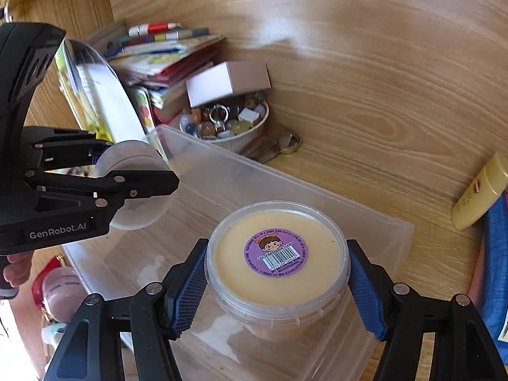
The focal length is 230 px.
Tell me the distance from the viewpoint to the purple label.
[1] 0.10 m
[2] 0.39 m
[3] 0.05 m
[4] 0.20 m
[1] 0.10 m
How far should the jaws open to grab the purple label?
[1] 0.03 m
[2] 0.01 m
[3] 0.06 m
[1] 0.03 m
